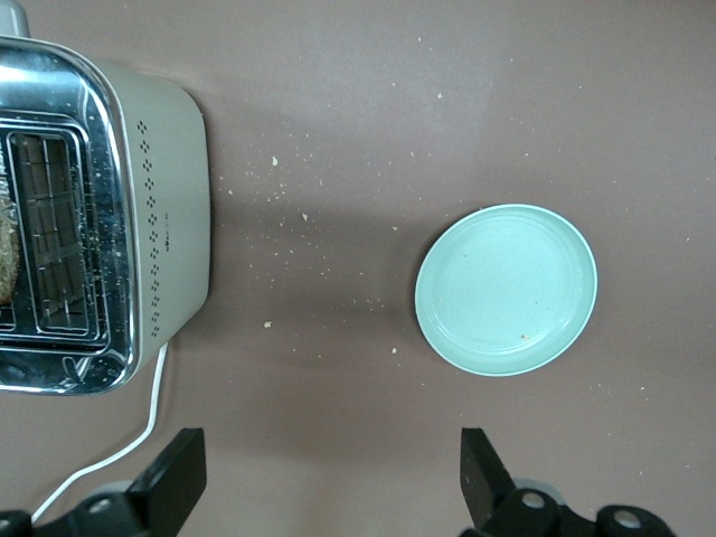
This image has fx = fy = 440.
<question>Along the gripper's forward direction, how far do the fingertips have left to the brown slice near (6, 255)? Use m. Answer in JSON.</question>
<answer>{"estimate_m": 0.137}</answer>
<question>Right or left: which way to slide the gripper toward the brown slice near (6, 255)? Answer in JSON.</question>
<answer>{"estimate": "left"}</answer>
